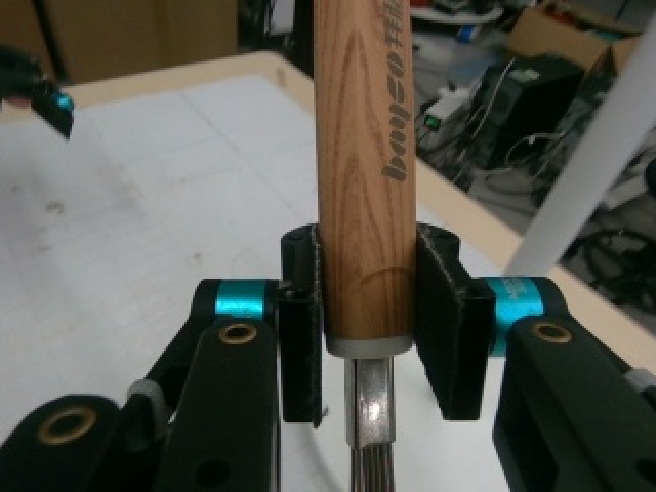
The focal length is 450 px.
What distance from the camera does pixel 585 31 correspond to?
2.332 m

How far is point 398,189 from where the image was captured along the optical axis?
0.095 meters

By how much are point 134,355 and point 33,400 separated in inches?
2.74

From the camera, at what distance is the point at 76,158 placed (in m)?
0.489

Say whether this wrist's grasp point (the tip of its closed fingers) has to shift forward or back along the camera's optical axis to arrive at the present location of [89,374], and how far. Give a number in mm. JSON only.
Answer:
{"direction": "forward", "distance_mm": 209}

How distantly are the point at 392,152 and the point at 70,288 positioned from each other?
0.365 metres

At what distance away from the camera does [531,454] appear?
0.066 m

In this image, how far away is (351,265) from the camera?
0.095m

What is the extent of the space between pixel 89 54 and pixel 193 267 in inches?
65.33

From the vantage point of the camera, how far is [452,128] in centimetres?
183.1

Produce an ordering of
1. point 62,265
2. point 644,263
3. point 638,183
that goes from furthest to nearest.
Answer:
point 638,183 > point 644,263 > point 62,265

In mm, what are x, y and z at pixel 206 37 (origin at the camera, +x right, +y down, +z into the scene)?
(-542, -925, 1958)

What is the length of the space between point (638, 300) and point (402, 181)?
1.521 meters

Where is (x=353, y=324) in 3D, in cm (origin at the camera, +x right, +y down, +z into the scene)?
(0.5, 1.7, 9.4)

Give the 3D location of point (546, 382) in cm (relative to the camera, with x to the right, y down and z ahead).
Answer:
(2.8, 1.8, 5.8)

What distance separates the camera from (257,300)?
0.084 m

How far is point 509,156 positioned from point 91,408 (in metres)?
1.884

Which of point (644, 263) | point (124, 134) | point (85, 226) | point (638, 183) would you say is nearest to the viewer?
point (85, 226)

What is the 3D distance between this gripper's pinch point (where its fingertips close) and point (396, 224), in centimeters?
2.2

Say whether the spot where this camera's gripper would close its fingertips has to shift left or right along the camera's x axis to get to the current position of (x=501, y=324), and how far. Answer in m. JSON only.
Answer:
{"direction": "right", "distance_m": 0.024}

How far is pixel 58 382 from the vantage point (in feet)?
1.031

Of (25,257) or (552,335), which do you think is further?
(25,257)

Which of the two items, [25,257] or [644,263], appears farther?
[644,263]

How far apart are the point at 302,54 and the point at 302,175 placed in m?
1.054

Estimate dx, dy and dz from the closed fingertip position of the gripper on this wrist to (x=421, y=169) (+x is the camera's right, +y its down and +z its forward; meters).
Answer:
(0.112, -0.104, 0.458)

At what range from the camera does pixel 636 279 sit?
132.3cm

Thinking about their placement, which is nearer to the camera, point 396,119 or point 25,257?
point 396,119
